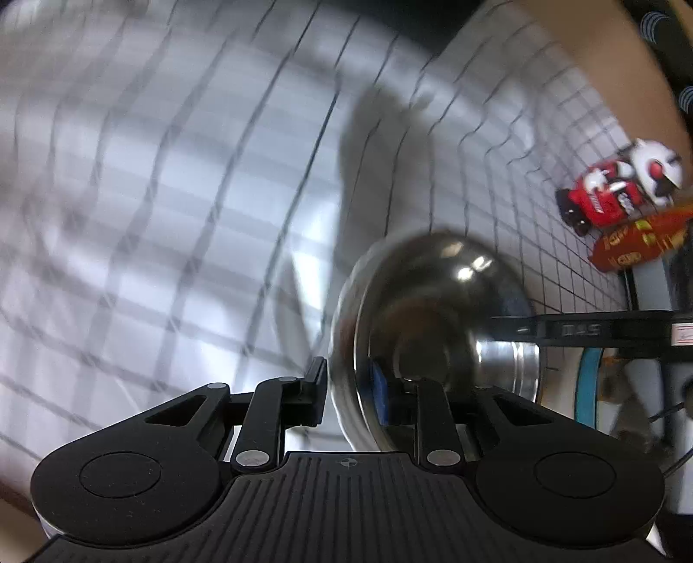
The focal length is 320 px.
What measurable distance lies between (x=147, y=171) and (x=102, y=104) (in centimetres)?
6.7

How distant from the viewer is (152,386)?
0.519ft

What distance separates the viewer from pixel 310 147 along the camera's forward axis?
0.669 ft

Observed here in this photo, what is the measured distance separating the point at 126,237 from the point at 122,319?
0.169ft

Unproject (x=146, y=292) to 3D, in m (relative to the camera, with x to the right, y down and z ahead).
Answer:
(-0.120, 0.003, 0.168)

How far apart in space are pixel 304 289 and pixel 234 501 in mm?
166

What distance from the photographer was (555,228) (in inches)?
16.66

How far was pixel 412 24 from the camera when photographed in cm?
20.4

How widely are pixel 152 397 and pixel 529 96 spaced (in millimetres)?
511

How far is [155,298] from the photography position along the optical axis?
169 millimetres

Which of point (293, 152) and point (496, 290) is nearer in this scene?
point (293, 152)

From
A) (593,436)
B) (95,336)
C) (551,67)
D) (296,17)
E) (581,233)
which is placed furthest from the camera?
(581,233)

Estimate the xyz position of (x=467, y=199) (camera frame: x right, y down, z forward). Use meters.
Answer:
(0.127, -0.095, 0.329)

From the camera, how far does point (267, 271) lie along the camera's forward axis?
19.9cm

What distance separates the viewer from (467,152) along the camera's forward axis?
1.183 ft

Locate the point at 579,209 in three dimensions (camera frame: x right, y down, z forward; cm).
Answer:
(37.7, -12.7, 42.7)

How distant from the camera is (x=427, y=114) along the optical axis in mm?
325

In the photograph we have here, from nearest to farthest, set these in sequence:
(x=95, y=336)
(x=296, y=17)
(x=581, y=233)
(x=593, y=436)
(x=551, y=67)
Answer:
(x=593, y=436) < (x=95, y=336) < (x=296, y=17) < (x=551, y=67) < (x=581, y=233)

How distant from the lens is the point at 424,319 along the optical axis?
0.730ft

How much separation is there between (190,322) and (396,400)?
13.1 cm

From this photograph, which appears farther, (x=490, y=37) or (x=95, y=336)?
(x=490, y=37)

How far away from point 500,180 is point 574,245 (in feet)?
0.66

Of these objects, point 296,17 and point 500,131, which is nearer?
point 296,17
